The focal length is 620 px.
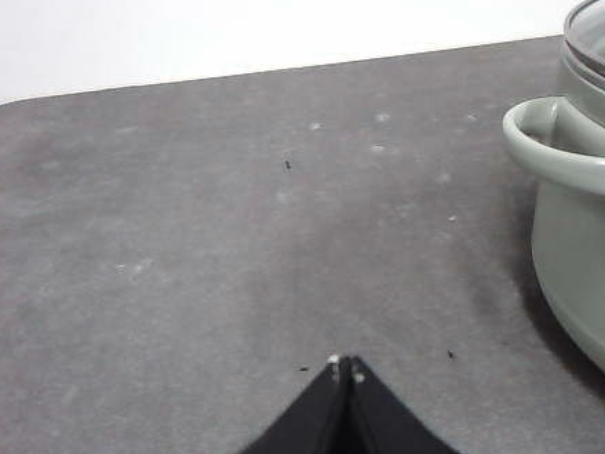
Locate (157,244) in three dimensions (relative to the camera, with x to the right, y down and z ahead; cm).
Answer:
(-9.8, 1.2, 43.2)

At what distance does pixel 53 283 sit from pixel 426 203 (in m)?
0.25

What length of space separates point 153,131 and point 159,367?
13.97 inches

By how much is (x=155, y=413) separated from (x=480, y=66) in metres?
0.55

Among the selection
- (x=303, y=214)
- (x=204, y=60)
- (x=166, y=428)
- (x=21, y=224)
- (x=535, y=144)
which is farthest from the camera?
(x=204, y=60)

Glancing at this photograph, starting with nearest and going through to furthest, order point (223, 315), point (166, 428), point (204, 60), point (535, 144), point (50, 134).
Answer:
point (535, 144)
point (166, 428)
point (223, 315)
point (50, 134)
point (204, 60)

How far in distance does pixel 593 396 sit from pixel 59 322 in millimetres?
285

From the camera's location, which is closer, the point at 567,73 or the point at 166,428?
the point at 567,73

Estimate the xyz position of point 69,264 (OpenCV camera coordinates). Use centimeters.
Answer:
(-15.2, 2.5, 42.3)

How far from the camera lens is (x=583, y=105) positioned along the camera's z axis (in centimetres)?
23.2

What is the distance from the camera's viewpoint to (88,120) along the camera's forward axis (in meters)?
0.68

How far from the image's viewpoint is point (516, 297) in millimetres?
334

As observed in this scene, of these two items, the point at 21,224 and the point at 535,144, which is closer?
the point at 535,144

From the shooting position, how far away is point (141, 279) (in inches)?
15.58

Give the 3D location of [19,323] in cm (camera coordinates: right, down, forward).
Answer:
(-16.1, 5.6, 37.1)

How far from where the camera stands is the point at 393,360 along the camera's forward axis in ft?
1.00

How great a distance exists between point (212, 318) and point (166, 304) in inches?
1.37

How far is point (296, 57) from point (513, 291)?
512 mm

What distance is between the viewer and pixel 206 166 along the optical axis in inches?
21.29

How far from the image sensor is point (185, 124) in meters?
0.64

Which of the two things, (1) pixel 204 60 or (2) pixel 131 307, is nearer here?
(2) pixel 131 307

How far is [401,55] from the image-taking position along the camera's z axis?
0.77 m

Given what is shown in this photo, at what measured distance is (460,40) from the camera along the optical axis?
78.2 centimetres
